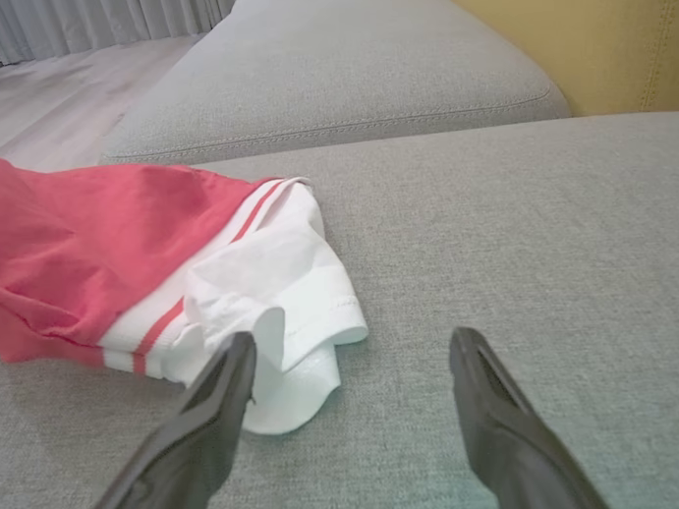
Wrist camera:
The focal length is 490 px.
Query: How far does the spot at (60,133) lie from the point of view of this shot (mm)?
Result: 1874 mm
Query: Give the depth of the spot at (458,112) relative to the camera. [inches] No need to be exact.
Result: 20 in
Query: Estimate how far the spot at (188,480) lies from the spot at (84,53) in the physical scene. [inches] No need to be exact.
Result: 156 in
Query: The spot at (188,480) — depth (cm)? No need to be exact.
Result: 7 cm
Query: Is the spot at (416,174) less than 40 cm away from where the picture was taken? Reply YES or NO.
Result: YES
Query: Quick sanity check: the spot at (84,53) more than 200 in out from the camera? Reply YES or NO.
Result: NO
